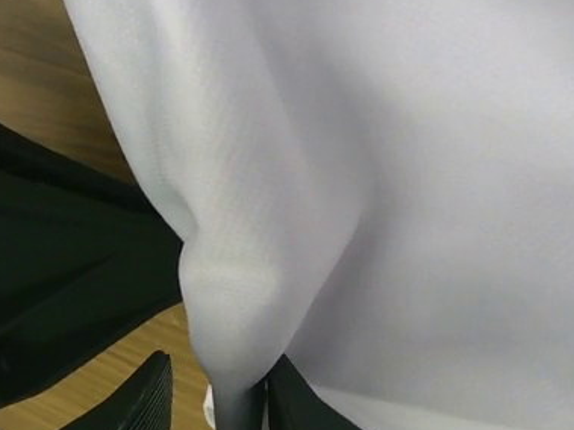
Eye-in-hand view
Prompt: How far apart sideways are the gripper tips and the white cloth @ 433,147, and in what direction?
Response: 2.1 in to the right.

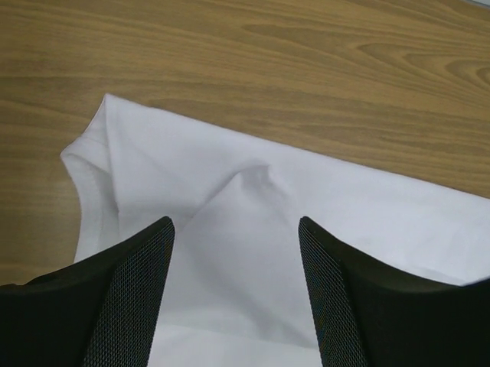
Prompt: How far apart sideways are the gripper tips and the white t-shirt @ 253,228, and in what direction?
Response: 0.4 in to the right.

